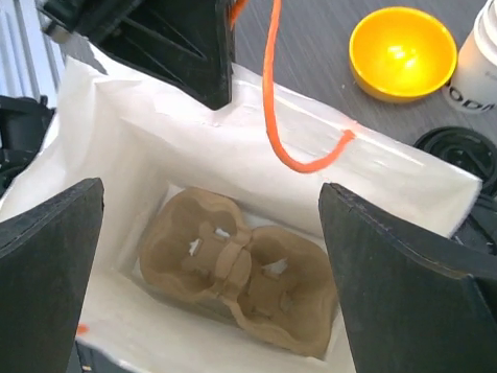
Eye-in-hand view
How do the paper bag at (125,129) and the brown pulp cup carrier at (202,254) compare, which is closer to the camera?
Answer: The paper bag.
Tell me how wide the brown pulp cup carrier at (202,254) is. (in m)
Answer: About 0.082 metres.
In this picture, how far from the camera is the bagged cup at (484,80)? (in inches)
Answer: About 15.6 inches.
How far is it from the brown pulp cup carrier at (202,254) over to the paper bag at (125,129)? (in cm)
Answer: About 18.3 centimetres.
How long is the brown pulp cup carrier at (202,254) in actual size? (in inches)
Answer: About 7.3 inches.
